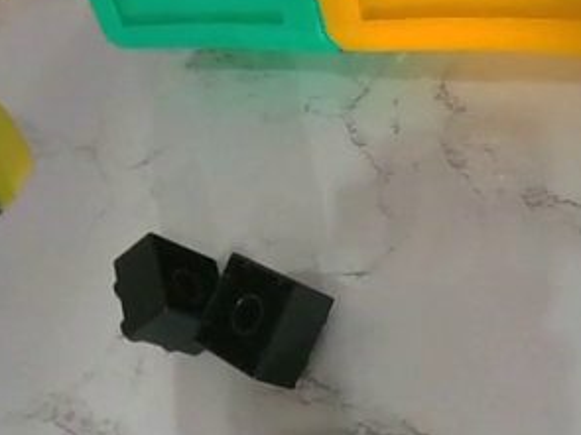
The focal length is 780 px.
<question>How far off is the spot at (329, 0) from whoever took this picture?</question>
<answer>Approx. 9.2in.</answer>
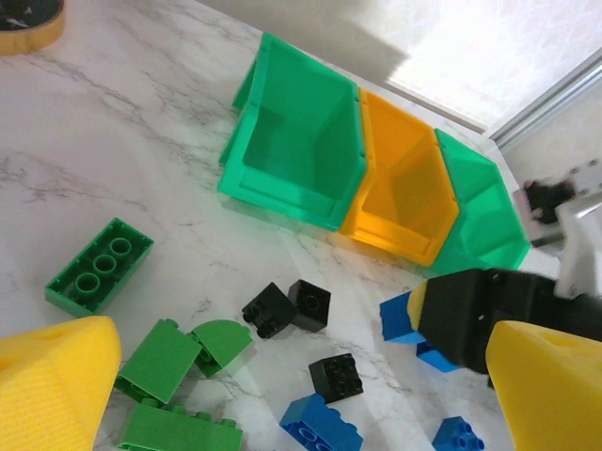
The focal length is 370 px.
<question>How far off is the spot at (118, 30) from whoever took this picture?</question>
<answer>Approx. 15.2in.</answer>
